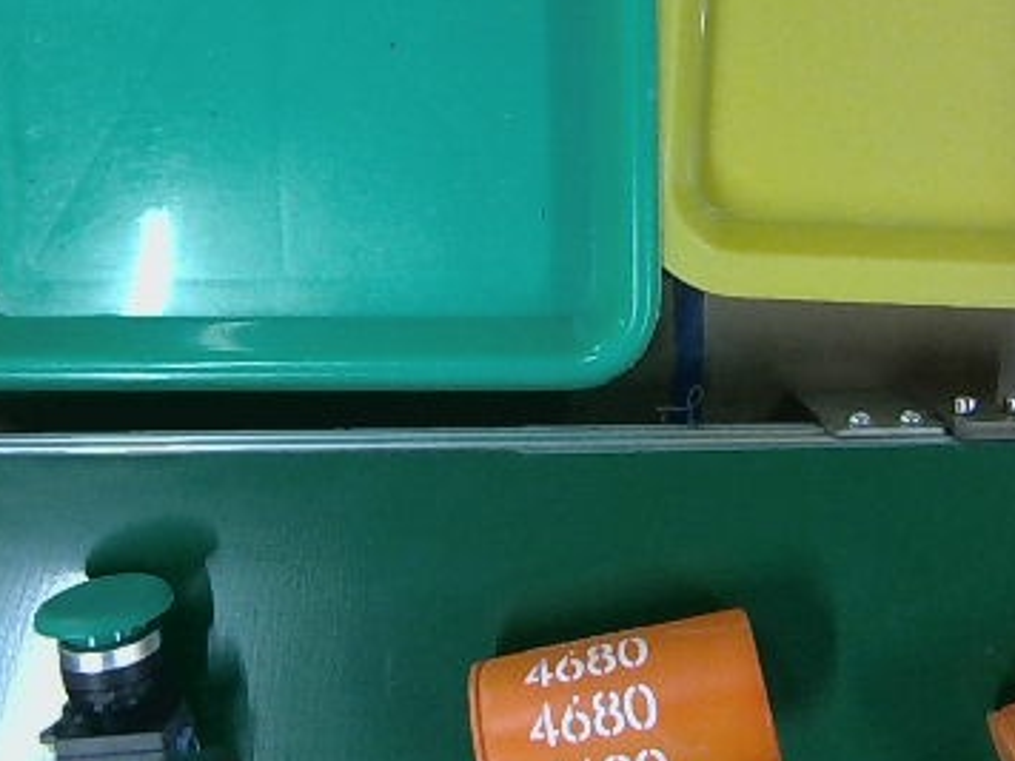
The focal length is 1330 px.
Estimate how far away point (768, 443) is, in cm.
38.5
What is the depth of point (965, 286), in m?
0.415
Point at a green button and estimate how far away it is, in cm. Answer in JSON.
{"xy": [101, 614], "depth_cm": 38.0}
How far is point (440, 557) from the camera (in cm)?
39.1
